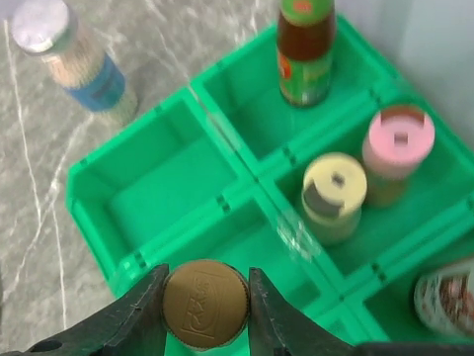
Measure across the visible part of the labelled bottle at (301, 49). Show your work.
Physical span: about 4.7 cm
Opposite edges: (277, 49), (332, 49)
Span in pixels = 332 - 277 = 55 px
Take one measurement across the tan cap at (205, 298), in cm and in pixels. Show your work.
Physical span: about 2.9 cm
Opposite edges: (205, 260), (205, 349)
Span in pixels = 349 - 260 = 89 px
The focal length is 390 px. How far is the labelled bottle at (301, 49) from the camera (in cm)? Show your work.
Distance = focal length * physical span / span in pixels = 390 * 4.7 / 55 = 33.3 cm
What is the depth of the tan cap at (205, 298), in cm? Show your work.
Distance = focal length * physical span / span in pixels = 390 * 2.9 / 89 = 12.7 cm
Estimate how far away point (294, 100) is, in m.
0.407
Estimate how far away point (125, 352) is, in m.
0.084
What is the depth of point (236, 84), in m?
0.397
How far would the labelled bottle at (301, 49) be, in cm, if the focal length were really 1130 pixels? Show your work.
Distance = focal length * physical span / span in pixels = 1130 * 4.7 / 55 = 96.6 cm
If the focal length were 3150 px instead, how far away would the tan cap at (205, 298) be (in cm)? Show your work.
Distance = focal length * physical span / span in pixels = 3150 * 2.9 / 89 = 102.6 cm
